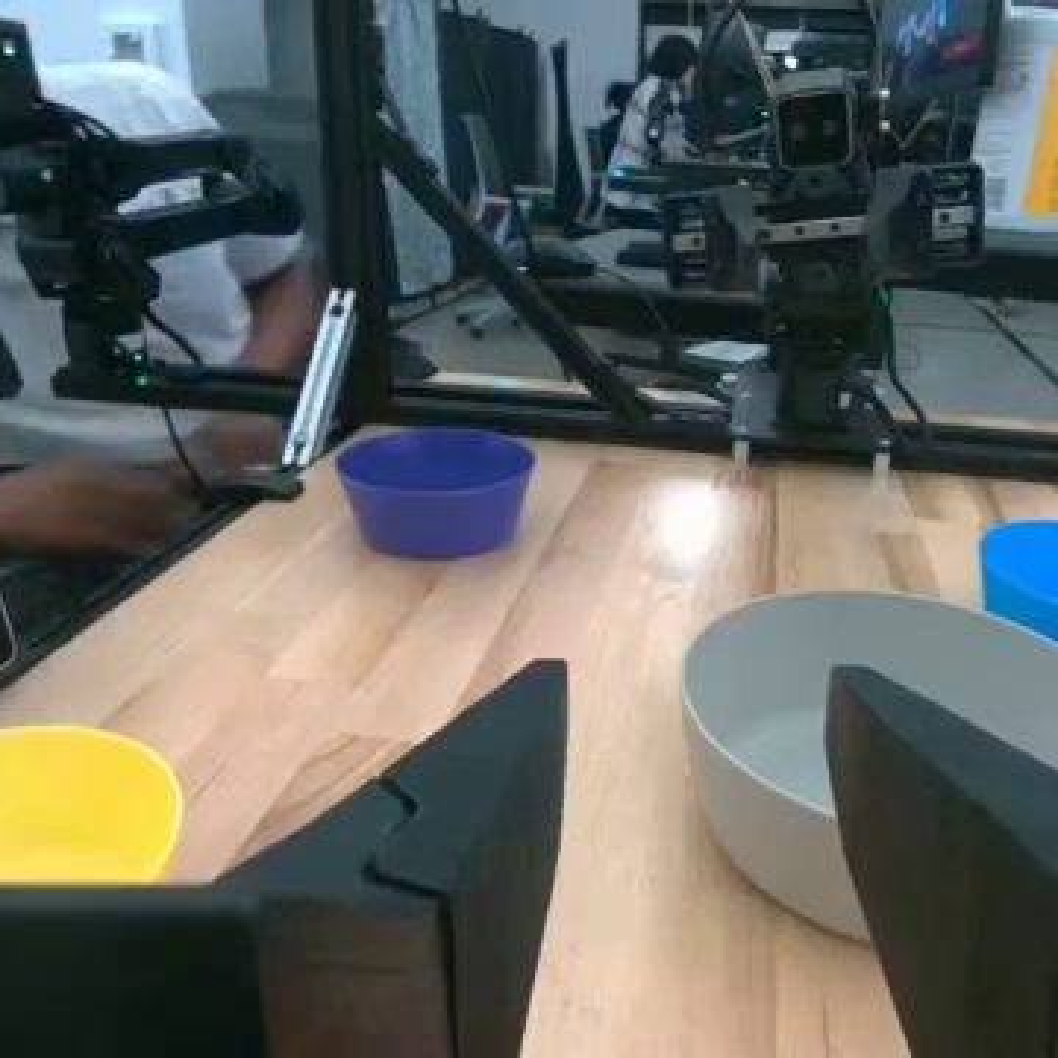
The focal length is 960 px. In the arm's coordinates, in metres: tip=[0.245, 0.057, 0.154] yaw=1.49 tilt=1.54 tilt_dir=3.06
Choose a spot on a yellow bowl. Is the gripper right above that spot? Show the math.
Yellow bowl: pixel (19, 806)
Spot straight below the gripper: below the image
Error right in the image ~ -0.202 m
Error up in the image ~ 0.153 m
Image right, in the arm's axes = (cos(yaw), sin(yaw)) = (cos(1.49), sin(1.49)) = (0.081, 0.997)
Image up, in the arm's axes = (-sin(yaw), cos(yaw)) = (-0.997, 0.081)
Move = error right * image right + error up * image up = -0.202 * (0.081, 0.997) + 0.153 * (-0.997, 0.081) = (-0.169, -0.189) m
New position = tip + move = (0.245, 0.057) + (-0.169, -0.189) = (0.076, -0.132) m
Distance to move = sqrt((-0.169)**2 + (-0.189)**2) = 0.254 m
Lined up (within 0.02 m)? 0.254 >= 0.02, so no
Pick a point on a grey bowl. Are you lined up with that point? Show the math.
Grey bowl: pixel (971, 659)
Spot straight below the gripper: below the image
Error right in the image ~ 0.133 m
Error up in the image ~ 0.246 m
Image right, in the arm's axes = (cos(yaw), sin(yaw)) = (cos(1.49), sin(1.49)) = (0.081, 0.997)
Image up, in the arm's axes = (-sin(yaw), cos(yaw)) = (-0.997, 0.081)
Move = error right * image right + error up * image up = 0.133 * (0.081, 0.997) + 0.246 * (-0.997, 0.081) = (-0.234, 0.153) m
New position = tip + move = (0.245, 0.057) + (-0.234, 0.153) = (0.011, 0.210) m
Distance to move = sqrt((-0.234)**2 + 0.153**2) = 0.280 m
Lined up (within 0.02 m)? 0.280 >= 0.02, so no
